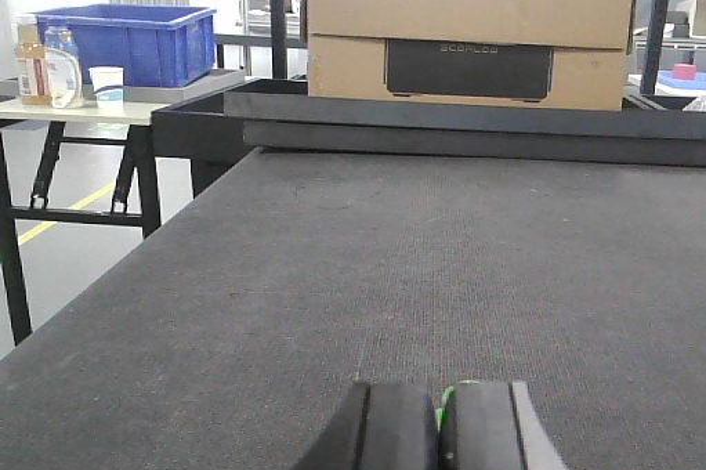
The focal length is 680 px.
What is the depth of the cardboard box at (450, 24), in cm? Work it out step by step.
True span: about 47.9 cm
Edge pixels: (303, 18), (629, 32)
Span in the image = sqrt((629 - 303)^2 + (32 - 18)^2) = 326 px
Distance from the camera = focal length * true span / span in the image = 680 * 47.9 / 326 = 99.9 cm
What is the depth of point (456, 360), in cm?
45.2
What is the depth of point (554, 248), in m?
0.663
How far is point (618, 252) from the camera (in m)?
0.662
